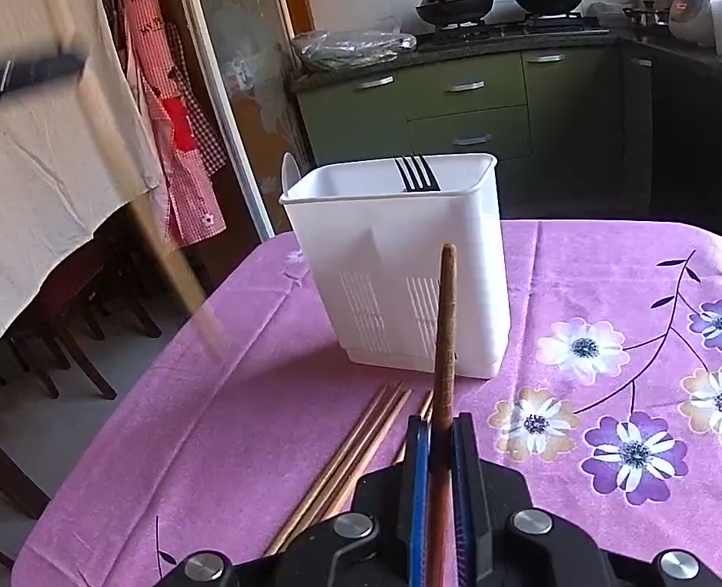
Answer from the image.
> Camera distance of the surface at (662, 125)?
I'd say 1244 mm.
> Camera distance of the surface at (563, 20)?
I'd say 1643 mm.
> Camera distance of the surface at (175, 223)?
I'd say 1344 mm.
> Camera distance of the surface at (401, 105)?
I'd say 1732 mm.
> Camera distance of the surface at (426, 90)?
I'd say 1683 mm.
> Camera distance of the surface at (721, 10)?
I'd say 831 mm.
